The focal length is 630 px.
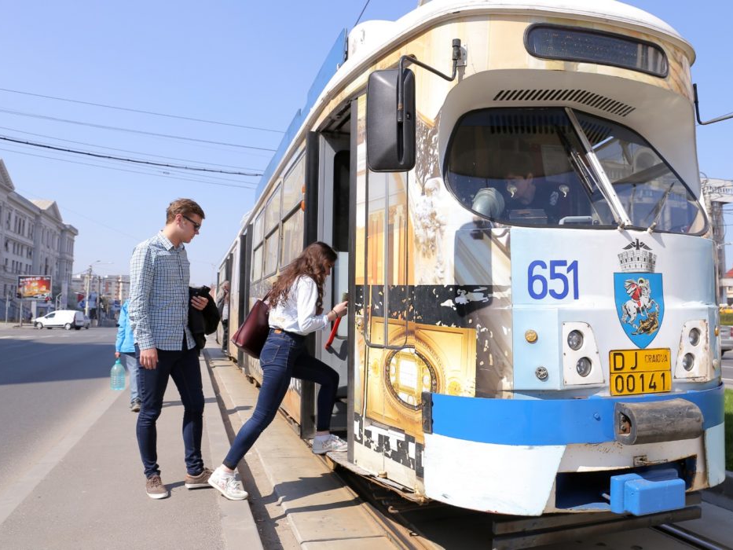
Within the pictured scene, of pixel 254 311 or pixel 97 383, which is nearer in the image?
pixel 254 311

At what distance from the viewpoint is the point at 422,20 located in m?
3.58

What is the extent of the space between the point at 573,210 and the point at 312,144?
97.7 inches

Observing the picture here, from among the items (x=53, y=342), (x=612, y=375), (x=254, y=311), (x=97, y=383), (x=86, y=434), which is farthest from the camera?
(x=53, y=342)

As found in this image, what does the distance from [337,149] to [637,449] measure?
3.29 m

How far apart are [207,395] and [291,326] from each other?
5.74 m

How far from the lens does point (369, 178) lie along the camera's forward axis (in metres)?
3.98

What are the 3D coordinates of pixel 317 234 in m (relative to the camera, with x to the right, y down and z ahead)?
(-0.41, -0.33, 5.14)

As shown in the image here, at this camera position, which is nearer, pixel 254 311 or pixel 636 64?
pixel 636 64

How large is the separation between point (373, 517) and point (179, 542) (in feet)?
4.27

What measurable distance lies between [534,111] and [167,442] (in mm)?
4764

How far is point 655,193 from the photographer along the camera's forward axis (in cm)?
377

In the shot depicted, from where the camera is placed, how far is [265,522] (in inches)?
168

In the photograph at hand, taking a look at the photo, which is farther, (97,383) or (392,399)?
(97,383)

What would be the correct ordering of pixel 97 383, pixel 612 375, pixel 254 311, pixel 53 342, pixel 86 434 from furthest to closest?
1. pixel 53 342
2. pixel 97 383
3. pixel 86 434
4. pixel 254 311
5. pixel 612 375

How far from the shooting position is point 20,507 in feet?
13.5

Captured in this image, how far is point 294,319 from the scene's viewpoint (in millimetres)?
4339

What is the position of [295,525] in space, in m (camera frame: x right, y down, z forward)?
(-0.47, 1.63, 4.08)

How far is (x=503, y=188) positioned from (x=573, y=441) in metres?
1.37

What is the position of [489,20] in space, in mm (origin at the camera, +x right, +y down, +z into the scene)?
(660, -1369, 3378)

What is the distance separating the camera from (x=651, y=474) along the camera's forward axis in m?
3.22

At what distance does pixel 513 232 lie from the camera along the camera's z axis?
3.20 metres

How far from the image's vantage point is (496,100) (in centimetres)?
355
